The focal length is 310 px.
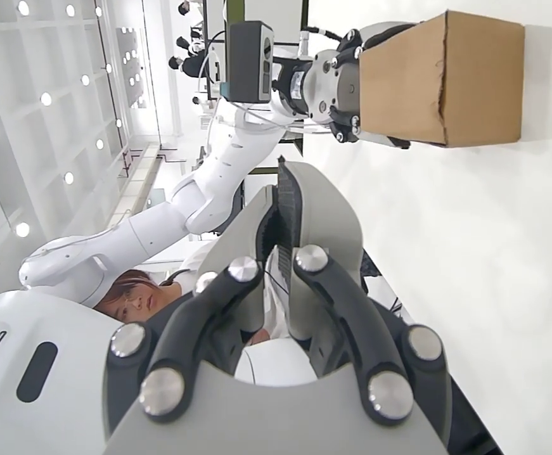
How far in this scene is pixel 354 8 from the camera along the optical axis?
37.9 cm

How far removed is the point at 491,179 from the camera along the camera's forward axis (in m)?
0.22

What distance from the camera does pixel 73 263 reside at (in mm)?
545

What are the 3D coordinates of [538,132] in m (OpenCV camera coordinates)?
(0.178, -0.062, 0.177)

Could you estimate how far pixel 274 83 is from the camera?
0.31 metres

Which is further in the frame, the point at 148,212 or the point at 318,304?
the point at 148,212

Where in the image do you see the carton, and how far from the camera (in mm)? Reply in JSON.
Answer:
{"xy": [450, 80], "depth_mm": 164}

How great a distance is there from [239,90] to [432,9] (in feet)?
0.66

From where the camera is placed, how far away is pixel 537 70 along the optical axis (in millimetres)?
167

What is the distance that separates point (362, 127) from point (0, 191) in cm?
548.6

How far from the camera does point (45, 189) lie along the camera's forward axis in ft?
14.94

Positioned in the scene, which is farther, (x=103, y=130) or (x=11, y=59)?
(x=103, y=130)

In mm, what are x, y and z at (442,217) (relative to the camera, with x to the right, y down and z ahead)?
(168, -9, 293)

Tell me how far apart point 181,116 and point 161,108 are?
47.0 centimetres

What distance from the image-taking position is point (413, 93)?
18.5cm

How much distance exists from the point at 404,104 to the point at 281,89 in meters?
0.16

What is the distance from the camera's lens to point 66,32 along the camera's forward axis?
15.043 ft
